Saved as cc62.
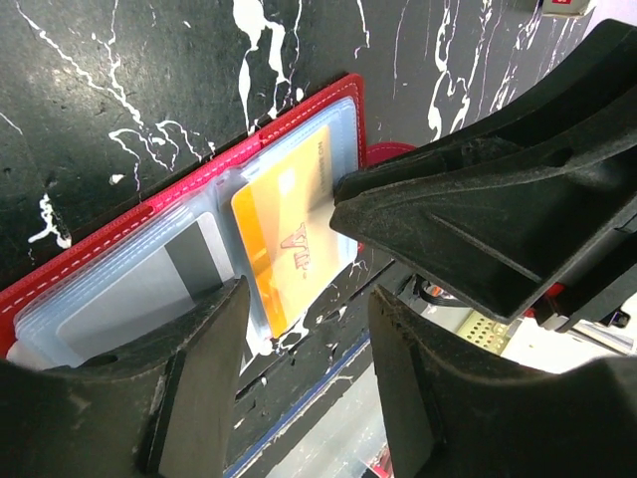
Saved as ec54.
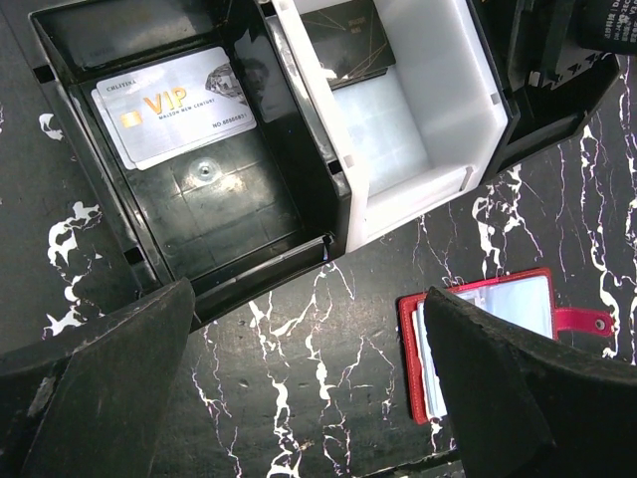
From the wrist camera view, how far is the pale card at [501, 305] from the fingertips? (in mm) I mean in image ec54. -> 252
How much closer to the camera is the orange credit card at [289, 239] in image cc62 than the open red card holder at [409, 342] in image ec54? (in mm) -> 151
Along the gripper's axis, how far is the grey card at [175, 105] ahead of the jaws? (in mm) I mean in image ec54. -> 151
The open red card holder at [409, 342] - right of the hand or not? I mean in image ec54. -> yep
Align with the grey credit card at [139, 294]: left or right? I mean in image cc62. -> left
